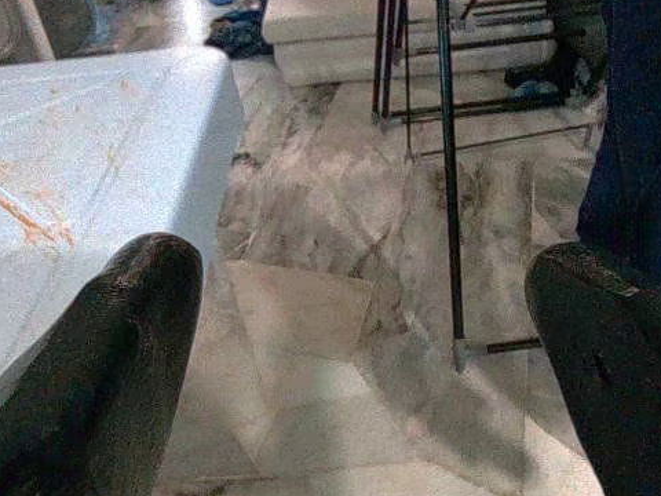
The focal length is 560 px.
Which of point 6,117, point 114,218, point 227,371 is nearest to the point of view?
point 114,218

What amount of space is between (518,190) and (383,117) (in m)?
0.38

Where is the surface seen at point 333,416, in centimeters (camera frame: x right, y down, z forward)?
(0.6, 27.2, 90.7)

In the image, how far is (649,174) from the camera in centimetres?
39.7

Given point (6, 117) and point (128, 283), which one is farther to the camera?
point (6, 117)

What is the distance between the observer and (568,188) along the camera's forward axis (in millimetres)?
1240

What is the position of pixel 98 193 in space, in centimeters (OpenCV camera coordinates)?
(-10.6, -2.5, 25.5)

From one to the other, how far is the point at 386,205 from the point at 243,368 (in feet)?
1.62

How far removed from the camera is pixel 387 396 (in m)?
0.92

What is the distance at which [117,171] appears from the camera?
0.27 m

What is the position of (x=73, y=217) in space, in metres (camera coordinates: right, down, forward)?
(-0.112, -0.014, 0.243)

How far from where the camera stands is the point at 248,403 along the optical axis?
933 mm

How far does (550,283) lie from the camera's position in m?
0.09

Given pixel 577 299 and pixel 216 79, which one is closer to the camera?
pixel 577 299

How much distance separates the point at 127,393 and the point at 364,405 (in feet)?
2.91

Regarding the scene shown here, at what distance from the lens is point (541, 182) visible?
1260 millimetres

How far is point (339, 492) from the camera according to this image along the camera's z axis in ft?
2.70

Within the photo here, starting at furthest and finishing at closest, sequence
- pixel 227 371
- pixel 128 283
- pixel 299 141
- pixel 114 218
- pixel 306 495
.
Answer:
pixel 299 141 → pixel 227 371 → pixel 306 495 → pixel 114 218 → pixel 128 283

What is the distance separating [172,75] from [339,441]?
0.69 m

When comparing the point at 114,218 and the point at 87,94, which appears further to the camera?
the point at 87,94

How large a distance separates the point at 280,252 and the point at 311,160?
0.32 m

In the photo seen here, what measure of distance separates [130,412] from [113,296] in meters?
0.01

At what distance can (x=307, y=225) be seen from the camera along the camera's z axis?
4.027 feet
